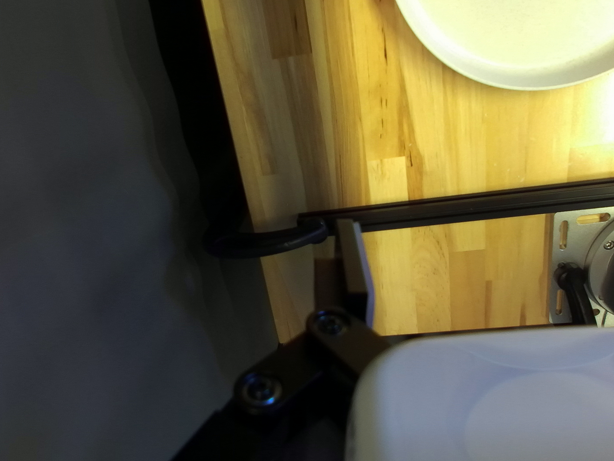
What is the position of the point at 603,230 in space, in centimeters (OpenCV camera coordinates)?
(27.2, 0.0, 41.9)

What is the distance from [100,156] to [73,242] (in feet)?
0.280

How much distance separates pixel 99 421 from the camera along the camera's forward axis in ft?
1.151

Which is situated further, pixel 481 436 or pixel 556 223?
pixel 556 223

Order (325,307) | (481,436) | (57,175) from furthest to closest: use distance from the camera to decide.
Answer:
1. (57,175)
2. (325,307)
3. (481,436)

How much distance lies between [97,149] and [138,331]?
0.548 ft

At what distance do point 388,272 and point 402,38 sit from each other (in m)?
0.216

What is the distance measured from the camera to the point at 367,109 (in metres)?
0.395

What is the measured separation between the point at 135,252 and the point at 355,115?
0.783 ft

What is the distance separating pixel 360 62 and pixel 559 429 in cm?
36.0

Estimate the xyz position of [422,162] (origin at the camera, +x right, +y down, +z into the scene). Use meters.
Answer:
(0.104, -0.061, 0.411)

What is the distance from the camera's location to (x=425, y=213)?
1.382 ft

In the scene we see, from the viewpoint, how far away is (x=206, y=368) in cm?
52.4

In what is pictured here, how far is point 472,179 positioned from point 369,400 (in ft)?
1.240

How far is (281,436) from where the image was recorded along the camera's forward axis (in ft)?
0.295

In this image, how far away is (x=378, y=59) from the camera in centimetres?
37.9

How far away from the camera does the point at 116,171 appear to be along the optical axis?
40.9cm

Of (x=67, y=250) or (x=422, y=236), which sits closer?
(x=67, y=250)

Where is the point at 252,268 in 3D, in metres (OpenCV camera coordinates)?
(-0.073, 0.051, 0.602)

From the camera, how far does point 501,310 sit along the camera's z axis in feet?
1.524

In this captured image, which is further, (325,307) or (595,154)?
(595,154)

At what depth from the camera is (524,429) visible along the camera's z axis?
6.2 cm

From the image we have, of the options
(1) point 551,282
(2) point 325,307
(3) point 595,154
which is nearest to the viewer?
(2) point 325,307
